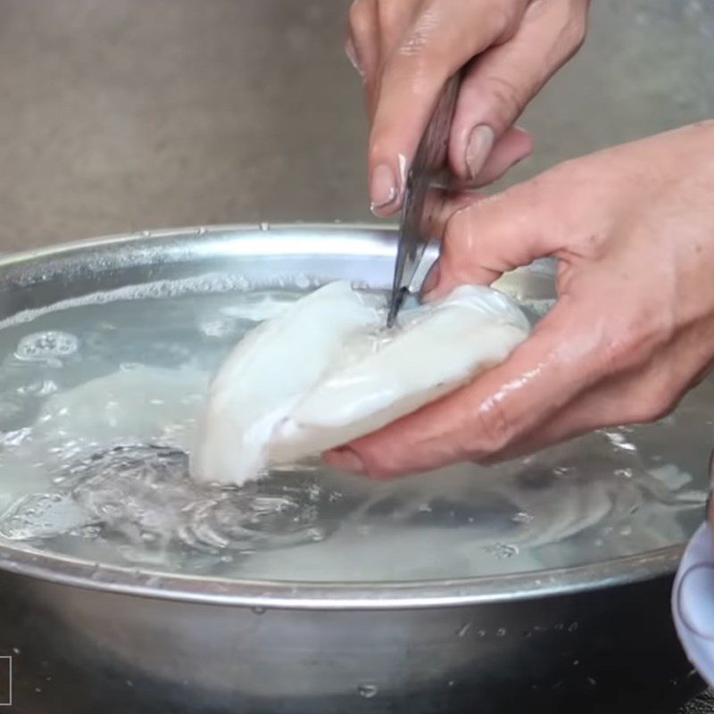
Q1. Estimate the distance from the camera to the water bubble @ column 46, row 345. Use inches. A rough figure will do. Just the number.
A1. 35

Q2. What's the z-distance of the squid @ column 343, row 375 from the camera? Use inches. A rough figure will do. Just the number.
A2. 27

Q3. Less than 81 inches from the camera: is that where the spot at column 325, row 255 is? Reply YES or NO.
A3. YES

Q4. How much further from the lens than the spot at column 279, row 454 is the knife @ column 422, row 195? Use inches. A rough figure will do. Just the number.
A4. 4

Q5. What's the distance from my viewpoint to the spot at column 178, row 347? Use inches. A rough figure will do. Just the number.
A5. 36

